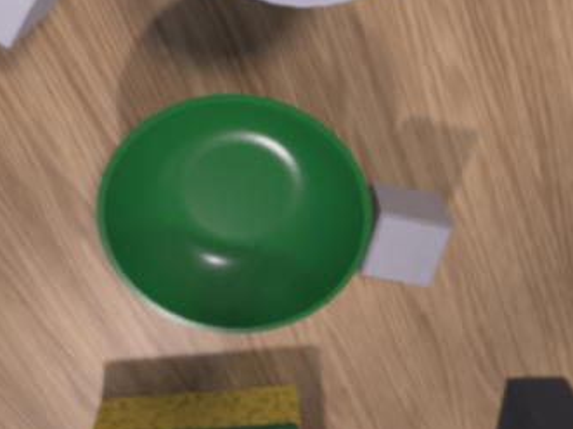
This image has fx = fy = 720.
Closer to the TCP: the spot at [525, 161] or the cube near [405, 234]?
the cube near [405, 234]
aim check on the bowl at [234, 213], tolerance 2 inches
no
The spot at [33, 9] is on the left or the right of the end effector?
left
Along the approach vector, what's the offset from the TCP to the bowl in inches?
approx. 7.8 inches
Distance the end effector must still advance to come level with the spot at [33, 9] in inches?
approx. 6.0 inches
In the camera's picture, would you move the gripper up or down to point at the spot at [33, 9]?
up
